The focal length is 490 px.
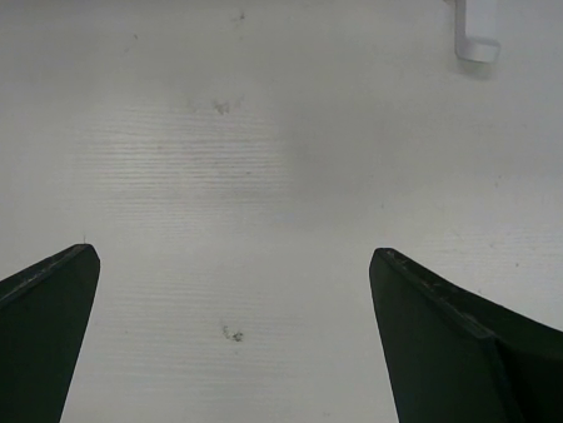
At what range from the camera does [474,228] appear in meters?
0.410

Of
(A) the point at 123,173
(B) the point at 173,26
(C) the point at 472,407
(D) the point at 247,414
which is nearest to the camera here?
(C) the point at 472,407

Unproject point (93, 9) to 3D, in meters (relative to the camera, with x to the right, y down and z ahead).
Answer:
(-0.168, -0.180, 0.419)

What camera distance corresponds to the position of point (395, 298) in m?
0.122

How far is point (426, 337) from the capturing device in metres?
0.102

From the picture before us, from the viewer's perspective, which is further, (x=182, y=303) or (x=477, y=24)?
(x=477, y=24)

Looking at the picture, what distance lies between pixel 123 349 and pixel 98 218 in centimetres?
10.5

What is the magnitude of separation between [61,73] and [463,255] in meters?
0.369

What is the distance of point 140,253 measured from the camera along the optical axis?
382 mm

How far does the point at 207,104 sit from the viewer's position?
0.411 m

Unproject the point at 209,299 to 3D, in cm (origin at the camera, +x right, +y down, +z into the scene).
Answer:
(-5.6, 6.9, 38.0)

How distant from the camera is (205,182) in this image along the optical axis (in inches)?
15.67

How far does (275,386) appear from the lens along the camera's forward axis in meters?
0.372

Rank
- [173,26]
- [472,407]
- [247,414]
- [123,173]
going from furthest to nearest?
[173,26] > [123,173] > [247,414] > [472,407]

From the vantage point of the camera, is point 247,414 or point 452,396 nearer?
point 452,396

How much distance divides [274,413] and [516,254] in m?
0.231

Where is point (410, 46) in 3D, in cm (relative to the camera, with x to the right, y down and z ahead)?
(11.5, -14.7, 43.8)

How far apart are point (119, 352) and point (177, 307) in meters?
0.054

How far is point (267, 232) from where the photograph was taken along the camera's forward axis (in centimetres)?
39.5

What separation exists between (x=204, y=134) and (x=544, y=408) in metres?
0.366

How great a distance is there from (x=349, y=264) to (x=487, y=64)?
220 millimetres

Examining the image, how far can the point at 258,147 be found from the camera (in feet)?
1.339
